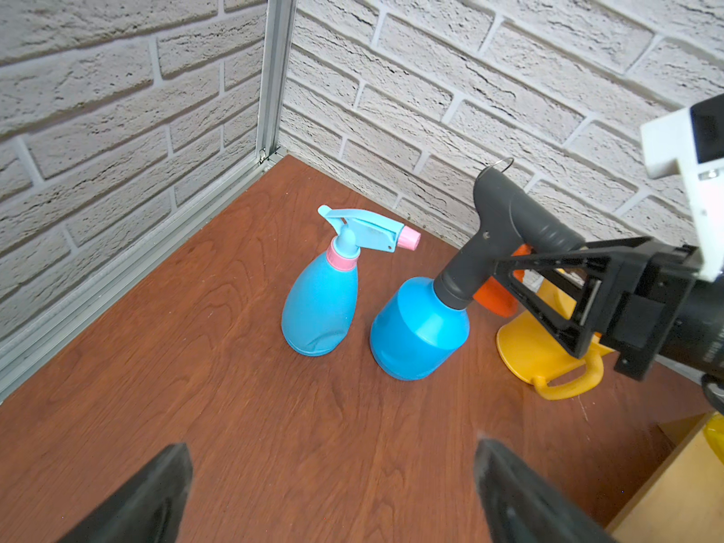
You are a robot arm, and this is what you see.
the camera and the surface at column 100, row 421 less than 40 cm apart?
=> Yes
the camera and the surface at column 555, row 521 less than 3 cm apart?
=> No
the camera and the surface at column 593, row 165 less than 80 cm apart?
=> Yes
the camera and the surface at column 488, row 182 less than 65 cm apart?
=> Yes
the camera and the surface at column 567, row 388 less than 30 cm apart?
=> No
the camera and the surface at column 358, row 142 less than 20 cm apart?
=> No
